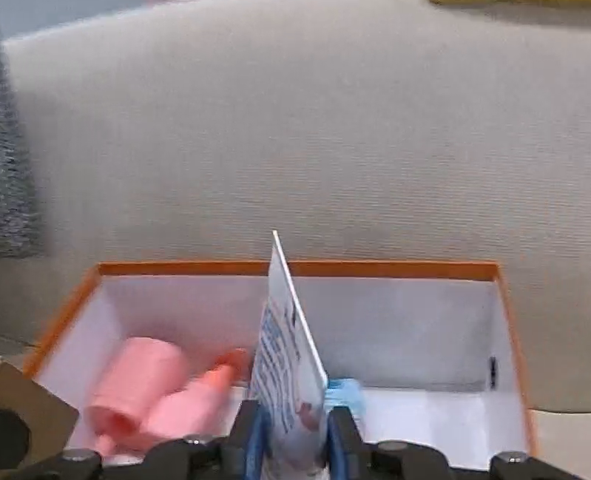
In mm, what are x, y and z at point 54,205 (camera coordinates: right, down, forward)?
(-213, -34, 460)

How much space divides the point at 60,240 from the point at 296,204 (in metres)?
0.224

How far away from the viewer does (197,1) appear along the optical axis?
0.420 metres

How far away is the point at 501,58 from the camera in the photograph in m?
0.342

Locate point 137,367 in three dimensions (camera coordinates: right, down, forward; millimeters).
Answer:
(-116, 92, 388)

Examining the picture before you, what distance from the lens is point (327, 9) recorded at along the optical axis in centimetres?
38.1

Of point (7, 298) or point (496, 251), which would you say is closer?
point (496, 251)

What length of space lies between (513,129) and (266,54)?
17.9cm

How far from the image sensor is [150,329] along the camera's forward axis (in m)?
0.413

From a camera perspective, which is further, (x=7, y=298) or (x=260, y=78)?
(x=7, y=298)

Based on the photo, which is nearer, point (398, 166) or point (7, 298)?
point (398, 166)

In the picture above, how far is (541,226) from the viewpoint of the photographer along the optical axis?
1.165ft

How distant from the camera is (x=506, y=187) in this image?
355 mm

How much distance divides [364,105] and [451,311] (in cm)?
15.1

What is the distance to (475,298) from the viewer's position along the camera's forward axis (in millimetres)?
349

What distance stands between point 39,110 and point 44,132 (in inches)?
0.82

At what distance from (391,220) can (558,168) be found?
0.122 metres

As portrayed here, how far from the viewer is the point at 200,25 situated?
40.4cm

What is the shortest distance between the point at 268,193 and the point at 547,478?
340 millimetres

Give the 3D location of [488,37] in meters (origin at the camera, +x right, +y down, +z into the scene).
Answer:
(0.129, -0.140, 0.345)

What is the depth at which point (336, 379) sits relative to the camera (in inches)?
15.76
